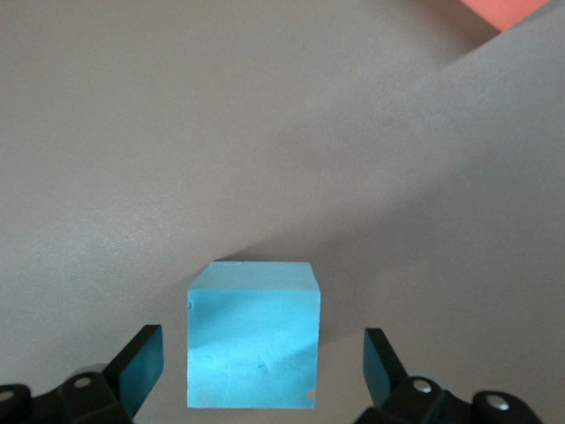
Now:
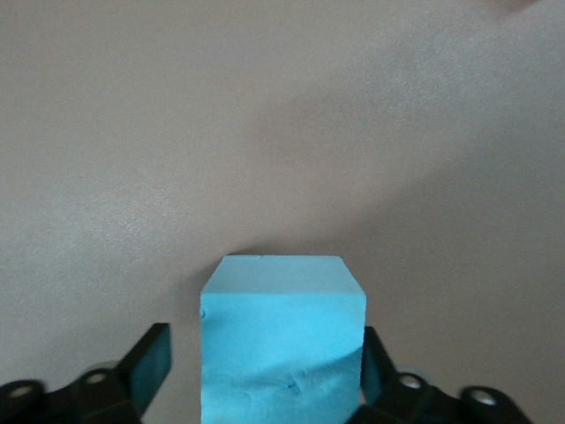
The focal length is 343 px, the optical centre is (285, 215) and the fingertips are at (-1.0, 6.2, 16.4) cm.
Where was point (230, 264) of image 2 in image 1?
[215, 268]
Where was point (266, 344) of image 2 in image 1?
[240, 331]
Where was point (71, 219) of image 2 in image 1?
[82, 230]
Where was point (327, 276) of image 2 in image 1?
[293, 277]
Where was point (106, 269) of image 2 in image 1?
[110, 273]
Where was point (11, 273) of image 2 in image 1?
[29, 276]
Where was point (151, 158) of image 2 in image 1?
[150, 179]
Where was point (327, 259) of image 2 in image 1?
[298, 264]
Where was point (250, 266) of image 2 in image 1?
[231, 270]
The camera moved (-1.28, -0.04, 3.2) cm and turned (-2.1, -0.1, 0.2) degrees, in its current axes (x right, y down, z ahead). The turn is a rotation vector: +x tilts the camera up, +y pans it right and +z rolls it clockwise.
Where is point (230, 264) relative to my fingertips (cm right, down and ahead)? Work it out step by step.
Same point in image 1: (215, 268)
Lens distortion: small
With the camera's turn undone = (215, 268) rotated by (2.1, 0.1, -0.2) degrees = (216, 255)
Shift in x = 216 - 230 = -14 px
Pixels from centre = 216 - 285 = -69 px
Depth = (focal length * move right - pixels from centre * move ahead) / shift = (343 * (-1.28) - (-69) * 3.2) / (-14) = (-439.04 - (-220.8)) / (-14) = -218.24 / (-14) = 15.6 cm
Right of the camera = (x - centre x) * depth / focal length = (230 - 285) * 15.6 / 343 = -2.5 cm
Down from the camera = (y - centre y) * depth / focal length = (264 - 215) * 15.6 / 343 = 2.2 cm
From the fingertips = (right, down, depth) - fingertips = (-2.5, 2.2, 15.6) - (-1.0, 6.2, 16.4) = (-1.5, -4.0, -0.8) cm
Between the fingers? no
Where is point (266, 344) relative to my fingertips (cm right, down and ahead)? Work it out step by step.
Same point in image 1: (240, 331)
Lens distortion: small
With the camera's turn undone = (240, 331) rotated by (2.1, 0.1, -0.2) degrees = (242, 317)
Shift in y = 317 - 344 = -27 px
Pixels from centre = 317 - 215 = 102 px
Depth = (focal length * move down - pixels from centre * move ahead) / shift = (343 * (-0.04) - 102 * 3.2) / (-27) = (-13.72 - 326.4) / (-27) = -340.12 / (-27) = 12.6 cm
Right of the camera = (x - centre x) * depth / focal length = (266 - 285) * 12.6 / 343 = -0.7 cm
Down from the camera = (y - centre y) * depth / focal length = (344 - 215) * 12.6 / 343 = 4.7 cm
From the fingertips = (right, down, depth) - fingertips = (-0.7, 4.7, 12.6) - (-1.0, 6.2, 16.4) = (0.3, -1.5, -3.8) cm
Between the fingers? maybe
